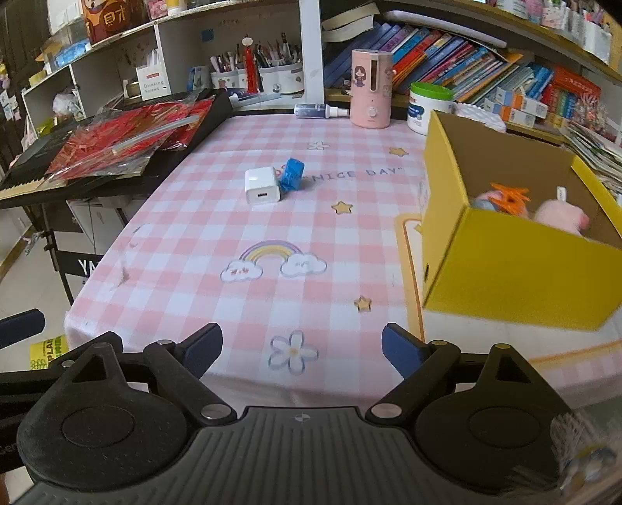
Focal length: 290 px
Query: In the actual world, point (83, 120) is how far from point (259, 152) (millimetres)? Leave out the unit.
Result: 728
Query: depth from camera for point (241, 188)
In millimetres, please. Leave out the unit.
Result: 408
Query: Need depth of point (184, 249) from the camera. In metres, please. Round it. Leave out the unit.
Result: 0.33
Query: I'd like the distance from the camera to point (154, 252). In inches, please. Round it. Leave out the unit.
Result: 13
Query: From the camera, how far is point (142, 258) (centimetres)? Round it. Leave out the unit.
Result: 32
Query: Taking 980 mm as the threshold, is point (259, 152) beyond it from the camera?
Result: no
